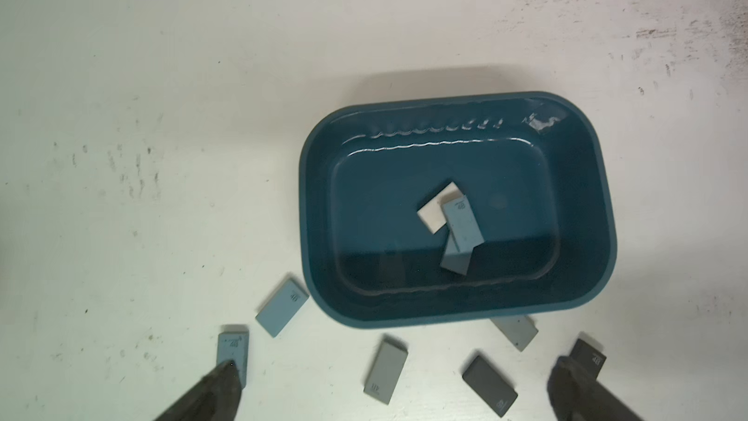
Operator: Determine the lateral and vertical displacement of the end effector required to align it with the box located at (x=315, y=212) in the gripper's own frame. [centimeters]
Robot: Shift 6.8 cm to the left and 4.0 cm down.
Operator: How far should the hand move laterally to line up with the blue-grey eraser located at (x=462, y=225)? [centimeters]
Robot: Looks like 6.0 cm to the right.
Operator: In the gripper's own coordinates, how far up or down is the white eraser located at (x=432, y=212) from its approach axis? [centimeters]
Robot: You'd move 5.7 cm down.
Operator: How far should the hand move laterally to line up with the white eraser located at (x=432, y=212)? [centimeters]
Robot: Looks like 3.3 cm to the right.
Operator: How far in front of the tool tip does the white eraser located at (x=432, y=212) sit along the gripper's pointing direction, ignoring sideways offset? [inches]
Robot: Roughly 7.7 in ahead of the tips.
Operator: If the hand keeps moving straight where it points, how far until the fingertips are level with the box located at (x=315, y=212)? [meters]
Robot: That'd be 0.165 m.
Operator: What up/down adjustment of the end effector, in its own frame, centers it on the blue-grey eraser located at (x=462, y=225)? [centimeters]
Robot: It's 6.2 cm down in the gripper's frame.
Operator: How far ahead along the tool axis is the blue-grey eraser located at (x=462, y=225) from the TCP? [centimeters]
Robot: About 18.1 cm, forward only.
